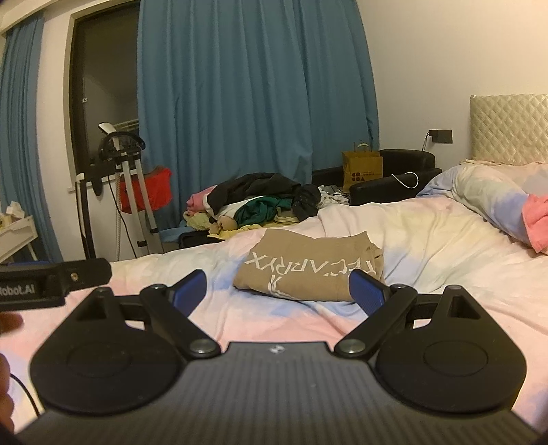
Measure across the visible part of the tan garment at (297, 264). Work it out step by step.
Actual size ≈ 26.9 cm
Edge pixels: (242, 263), (383, 267)
Apparent size = √((383 − 242)² + (267 − 263)²) = 141 px
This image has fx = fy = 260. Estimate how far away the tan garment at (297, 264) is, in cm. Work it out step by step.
Distance from the camera = focal length × actual size / apparent size = 260 × 26.9 / 141 = 49.6 cm
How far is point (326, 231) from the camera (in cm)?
65.6
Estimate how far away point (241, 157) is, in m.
1.630
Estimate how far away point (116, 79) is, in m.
1.415
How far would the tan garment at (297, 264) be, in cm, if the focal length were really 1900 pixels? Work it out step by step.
Distance from the camera = focal length × actual size / apparent size = 1900 × 26.9 / 141 = 362.5 cm
